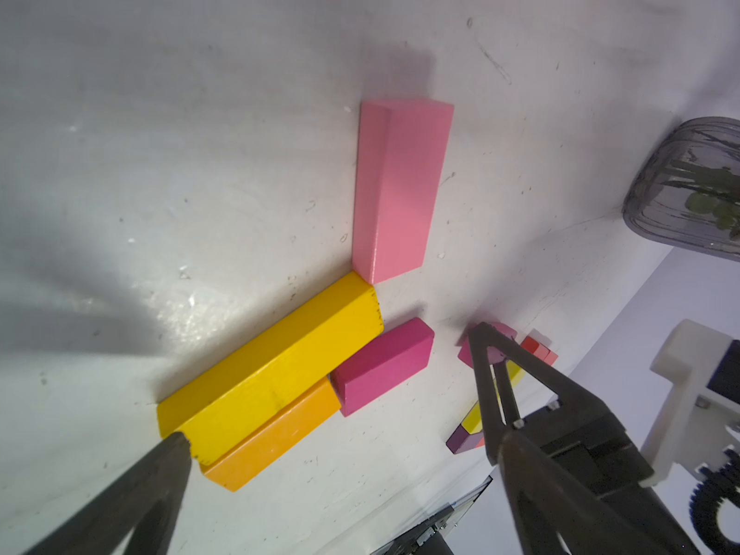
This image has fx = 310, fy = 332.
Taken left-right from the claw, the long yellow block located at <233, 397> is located 1.6 in left.
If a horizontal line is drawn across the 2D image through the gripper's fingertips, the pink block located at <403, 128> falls above it.
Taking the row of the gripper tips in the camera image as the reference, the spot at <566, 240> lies above it.
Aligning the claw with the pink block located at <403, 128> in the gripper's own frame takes 0.7 in right and 3.2 in up.
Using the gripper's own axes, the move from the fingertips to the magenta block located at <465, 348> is 3.5 in right, 2.7 in down and 5.0 in forward.
